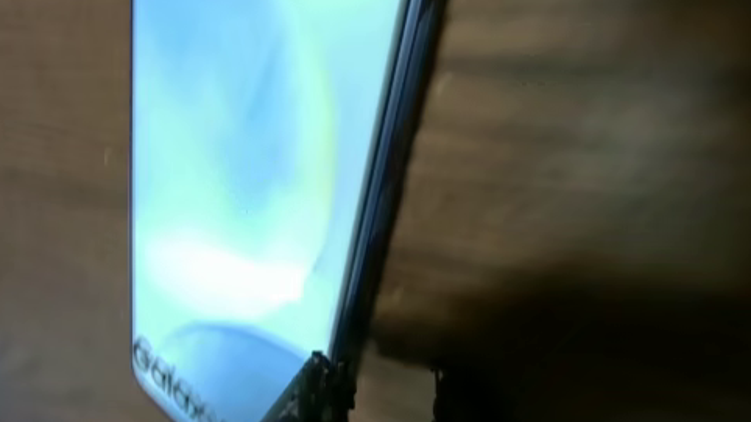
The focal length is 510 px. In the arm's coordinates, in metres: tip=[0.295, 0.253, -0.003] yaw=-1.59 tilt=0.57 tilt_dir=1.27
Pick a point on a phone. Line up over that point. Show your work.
Phone: pixel (287, 7)
Going straight down, the gripper lands at: (417, 364)
Gap right in the image: about -0.024 m
Gap up in the image: about 0.068 m
Image right, in the arm's axes = (cos(yaw), sin(yaw)) = (cos(-1.59), sin(-1.59)) = (-0.019, -1.000)
Image up, in the arm's axes = (-sin(yaw), cos(yaw)) = (1.000, -0.019)
Move = gap right * image right + gap up * image up = -0.024 * (-0.019, -1.000) + 0.068 * (1.000, -0.019) = (0.068, 0.023) m
New position = tip + move = (0.295, 0.253) + (0.068, 0.023) = (0.363, 0.276) m
Distance to move = sqrt(0.068^2 + 0.023^2) = 0.072 m
Already lined up (within 0.02 m)? 0.072 >= 0.02, so no
